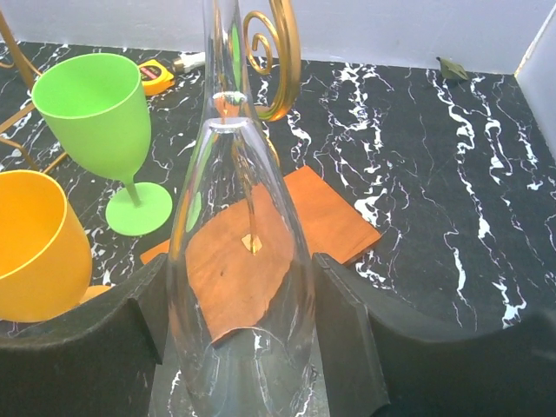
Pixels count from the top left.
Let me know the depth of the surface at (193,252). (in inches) 4.4 inches.
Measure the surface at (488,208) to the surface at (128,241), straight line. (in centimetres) 40.3 centimetres.
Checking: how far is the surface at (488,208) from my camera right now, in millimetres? 444 millimetres.
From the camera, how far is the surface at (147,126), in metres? 0.314 metres.
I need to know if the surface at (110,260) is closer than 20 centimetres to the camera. Nope.
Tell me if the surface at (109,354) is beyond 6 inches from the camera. Nope.
